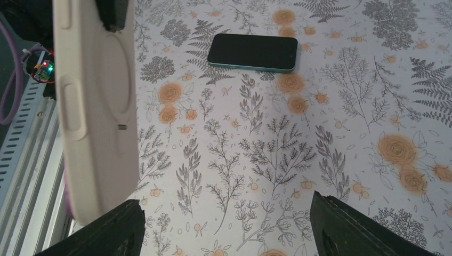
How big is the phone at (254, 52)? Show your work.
Actual span ≈ 14.5 cm
Opposite edges: (210, 49), (295, 55)
Apparent span = √((295 − 210)² + (55 − 49)²) = 85 px
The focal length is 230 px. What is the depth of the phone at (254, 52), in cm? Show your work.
Depth = focal length × actual span / apparent span = 230 × 14.5 / 85 = 39.2 cm
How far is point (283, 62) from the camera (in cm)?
36.9
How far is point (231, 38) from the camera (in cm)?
40.4
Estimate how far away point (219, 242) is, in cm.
28.0
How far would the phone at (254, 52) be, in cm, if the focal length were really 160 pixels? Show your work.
Depth = focal length × actual span / apparent span = 160 × 14.5 / 85 = 27.3 cm
